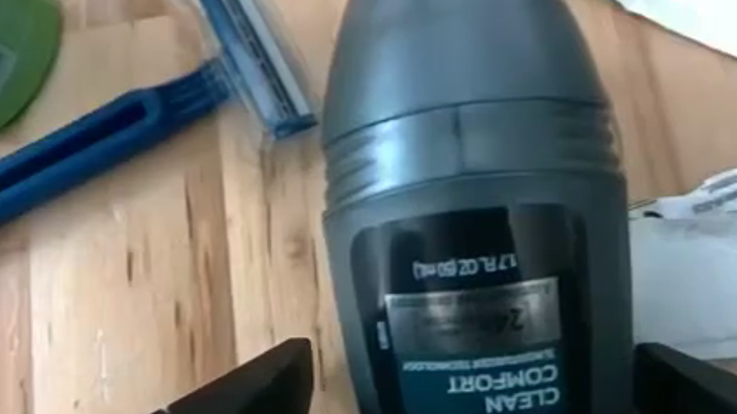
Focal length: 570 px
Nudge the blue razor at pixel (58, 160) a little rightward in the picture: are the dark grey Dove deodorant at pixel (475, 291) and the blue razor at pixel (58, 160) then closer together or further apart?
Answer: closer together
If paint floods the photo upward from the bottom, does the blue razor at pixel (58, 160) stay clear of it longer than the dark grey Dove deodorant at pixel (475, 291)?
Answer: yes
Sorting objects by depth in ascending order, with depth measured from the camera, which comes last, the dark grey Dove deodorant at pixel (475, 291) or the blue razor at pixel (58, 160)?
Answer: the blue razor
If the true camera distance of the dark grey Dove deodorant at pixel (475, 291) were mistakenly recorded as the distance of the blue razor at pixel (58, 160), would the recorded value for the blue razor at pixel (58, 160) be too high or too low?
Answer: too low
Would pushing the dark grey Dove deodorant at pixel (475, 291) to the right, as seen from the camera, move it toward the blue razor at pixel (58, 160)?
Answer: no
